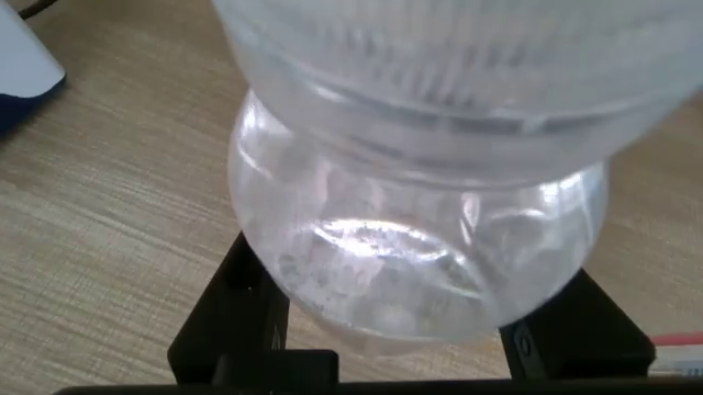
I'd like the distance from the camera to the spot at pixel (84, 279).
About 7.3 inches from the camera.
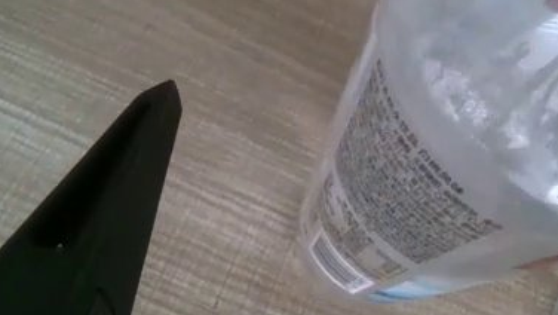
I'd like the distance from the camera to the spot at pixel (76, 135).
About 8.3 inches from the camera.
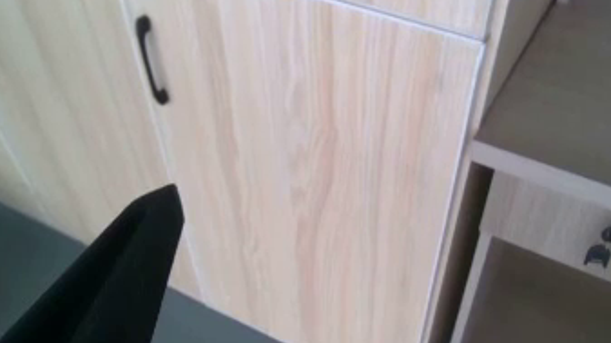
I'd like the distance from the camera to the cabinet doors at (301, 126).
About 27.5 inches from the camera.
